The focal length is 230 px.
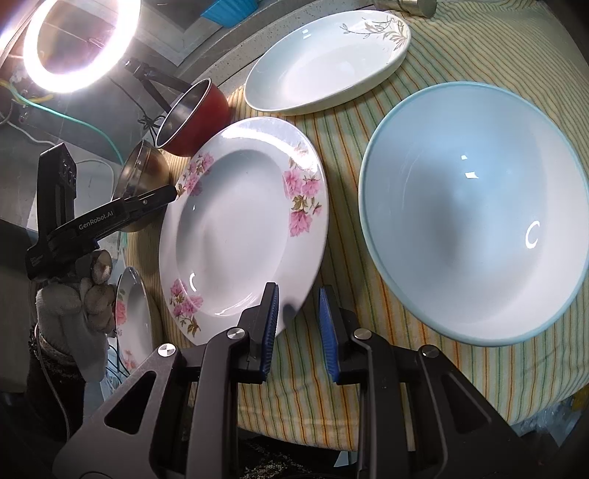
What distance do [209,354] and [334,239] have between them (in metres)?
0.109

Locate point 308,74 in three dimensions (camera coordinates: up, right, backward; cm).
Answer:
(17.6, 1.4, -20.6)

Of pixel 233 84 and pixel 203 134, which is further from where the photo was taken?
pixel 233 84

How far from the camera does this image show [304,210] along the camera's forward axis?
136 millimetres

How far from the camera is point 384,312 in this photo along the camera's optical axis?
0.124 metres

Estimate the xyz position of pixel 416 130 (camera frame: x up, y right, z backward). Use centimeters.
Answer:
(5.8, 6.8, -10.5)

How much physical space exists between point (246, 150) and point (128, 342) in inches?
13.49

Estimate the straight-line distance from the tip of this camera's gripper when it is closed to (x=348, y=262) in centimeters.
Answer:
3.9

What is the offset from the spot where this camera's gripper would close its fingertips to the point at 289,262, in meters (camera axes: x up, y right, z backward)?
(0.020, -0.004, -0.005)

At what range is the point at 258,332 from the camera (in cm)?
8.0

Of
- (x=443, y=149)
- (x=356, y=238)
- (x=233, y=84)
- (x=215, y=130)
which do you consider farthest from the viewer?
(x=233, y=84)

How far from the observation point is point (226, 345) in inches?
2.71

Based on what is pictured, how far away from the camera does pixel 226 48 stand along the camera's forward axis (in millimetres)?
329

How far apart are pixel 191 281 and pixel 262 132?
15.1cm

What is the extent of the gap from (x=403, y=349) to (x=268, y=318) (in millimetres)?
56

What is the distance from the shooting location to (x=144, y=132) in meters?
0.479

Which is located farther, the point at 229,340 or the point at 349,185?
the point at 349,185

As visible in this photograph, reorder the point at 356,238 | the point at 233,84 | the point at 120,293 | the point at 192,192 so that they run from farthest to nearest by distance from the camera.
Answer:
the point at 233,84, the point at 120,293, the point at 192,192, the point at 356,238

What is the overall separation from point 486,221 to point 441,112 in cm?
6.5

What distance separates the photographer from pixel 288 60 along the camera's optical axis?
0.230 m

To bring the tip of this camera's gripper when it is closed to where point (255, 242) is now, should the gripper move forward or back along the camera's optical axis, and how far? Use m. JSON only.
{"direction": "forward", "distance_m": 0.043}

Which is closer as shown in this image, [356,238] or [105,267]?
[356,238]

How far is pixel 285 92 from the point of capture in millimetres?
216

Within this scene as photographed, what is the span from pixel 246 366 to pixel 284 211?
110mm

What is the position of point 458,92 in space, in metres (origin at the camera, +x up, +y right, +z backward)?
(0.075, 0.086, -0.079)

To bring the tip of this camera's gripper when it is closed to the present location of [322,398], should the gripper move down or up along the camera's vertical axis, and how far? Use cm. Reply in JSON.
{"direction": "down", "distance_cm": 7.6}

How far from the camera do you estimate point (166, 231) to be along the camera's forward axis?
0.760ft
